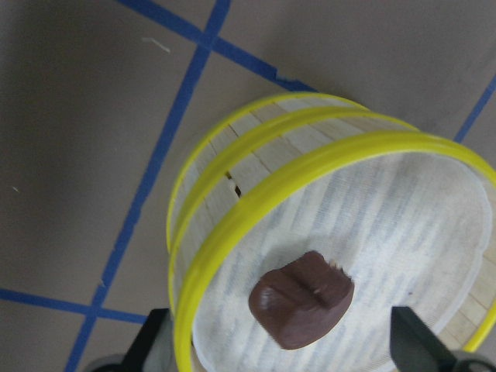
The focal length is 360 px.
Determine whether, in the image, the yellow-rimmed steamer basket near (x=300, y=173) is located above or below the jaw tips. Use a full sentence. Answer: The yellow-rimmed steamer basket near (x=300, y=173) appears above the jaw tips in the image.
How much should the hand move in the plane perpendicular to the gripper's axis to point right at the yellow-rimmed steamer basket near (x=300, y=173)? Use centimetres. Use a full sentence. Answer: You point straight at the yellow-rimmed steamer basket after moving 1.1 centimeters right and 6.3 centimeters up.
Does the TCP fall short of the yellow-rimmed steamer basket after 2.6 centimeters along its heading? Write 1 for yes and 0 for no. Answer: 0
